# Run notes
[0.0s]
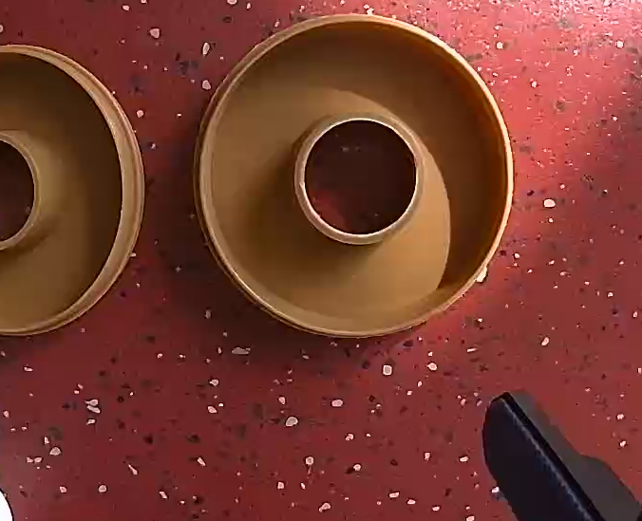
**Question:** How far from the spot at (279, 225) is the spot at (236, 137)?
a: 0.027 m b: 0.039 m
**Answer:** a

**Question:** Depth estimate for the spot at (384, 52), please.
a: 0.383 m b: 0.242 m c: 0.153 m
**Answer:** c

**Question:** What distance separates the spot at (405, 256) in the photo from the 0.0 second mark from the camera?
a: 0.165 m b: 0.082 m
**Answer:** a

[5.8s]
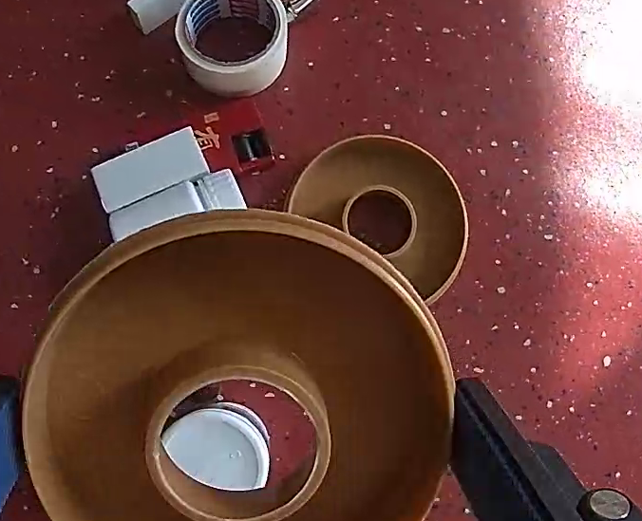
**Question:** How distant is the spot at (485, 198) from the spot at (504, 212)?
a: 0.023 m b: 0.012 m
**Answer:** b

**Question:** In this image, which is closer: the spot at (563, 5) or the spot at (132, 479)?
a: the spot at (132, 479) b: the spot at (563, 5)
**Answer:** a

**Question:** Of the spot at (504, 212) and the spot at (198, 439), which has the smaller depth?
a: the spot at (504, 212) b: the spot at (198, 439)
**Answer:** b

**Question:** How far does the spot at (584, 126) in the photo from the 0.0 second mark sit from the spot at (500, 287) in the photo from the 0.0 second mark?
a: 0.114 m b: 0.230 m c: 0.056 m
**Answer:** c

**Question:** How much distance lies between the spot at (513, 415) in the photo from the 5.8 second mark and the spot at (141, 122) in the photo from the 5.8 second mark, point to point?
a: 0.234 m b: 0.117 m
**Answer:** a

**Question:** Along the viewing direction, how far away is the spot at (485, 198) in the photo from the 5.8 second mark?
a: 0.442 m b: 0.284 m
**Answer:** b

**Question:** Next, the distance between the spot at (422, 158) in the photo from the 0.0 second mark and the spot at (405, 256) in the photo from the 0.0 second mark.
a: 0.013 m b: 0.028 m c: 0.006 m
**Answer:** b

